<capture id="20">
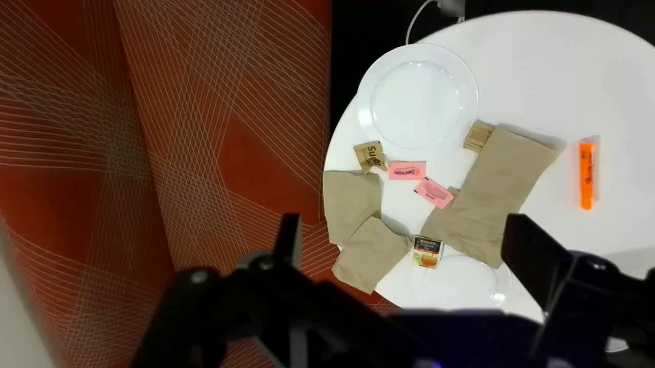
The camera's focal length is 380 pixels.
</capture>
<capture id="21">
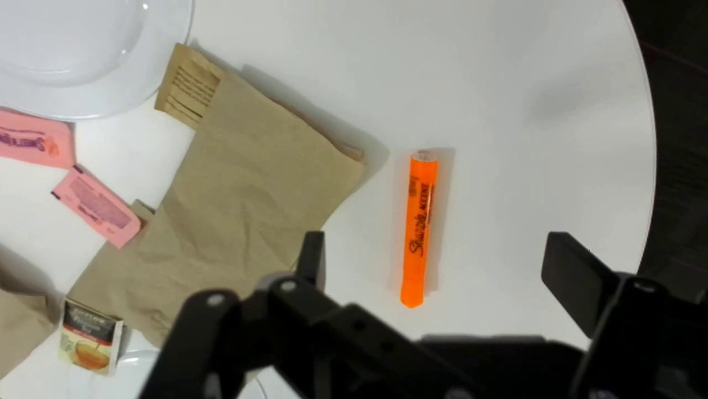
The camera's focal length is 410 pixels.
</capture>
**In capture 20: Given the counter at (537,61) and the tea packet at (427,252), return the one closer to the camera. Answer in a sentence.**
When the counter at (537,61) and the tea packet at (427,252) are compared by distance to the camera, the closer is the counter.

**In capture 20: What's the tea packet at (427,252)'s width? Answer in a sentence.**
The tea packet at (427,252) measures 51 mm across.

